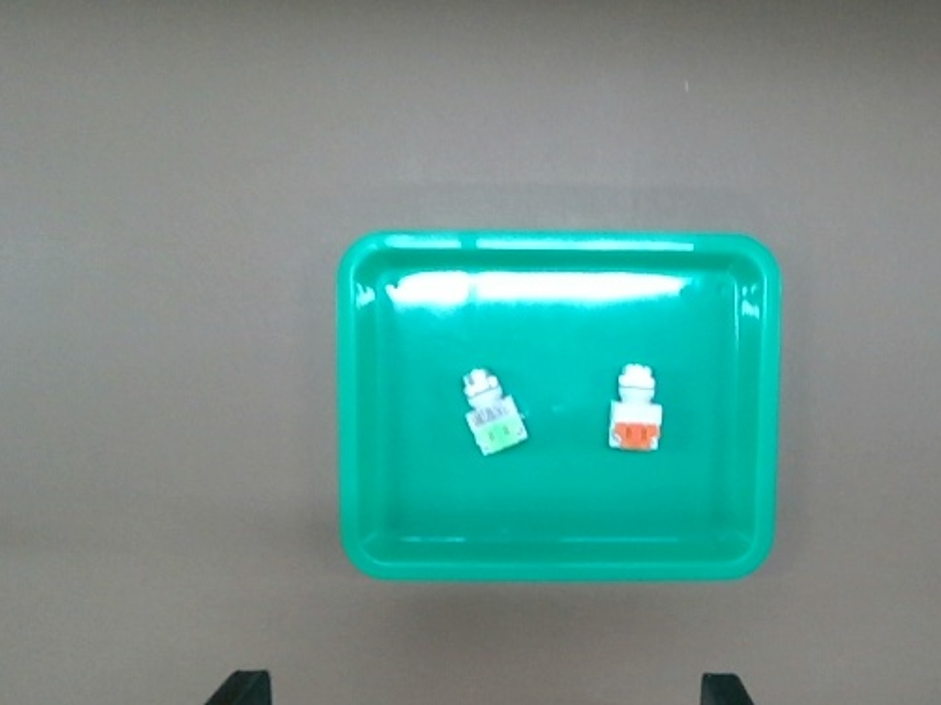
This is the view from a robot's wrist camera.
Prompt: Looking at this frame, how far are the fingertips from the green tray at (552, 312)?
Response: It's 42.8 cm.

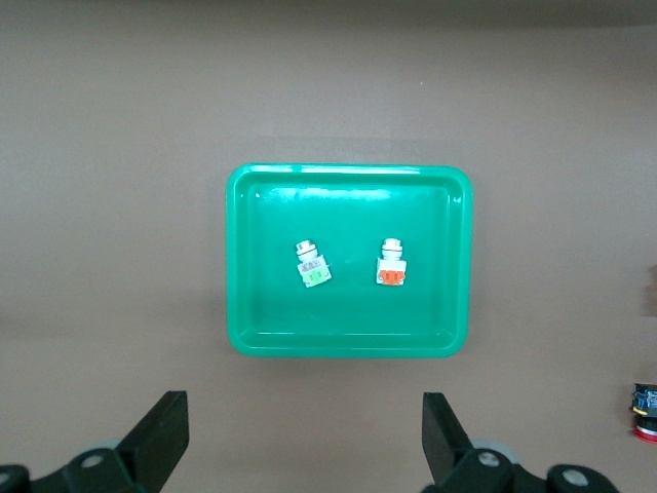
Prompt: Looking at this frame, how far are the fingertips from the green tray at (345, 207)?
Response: It's 41.6 cm.

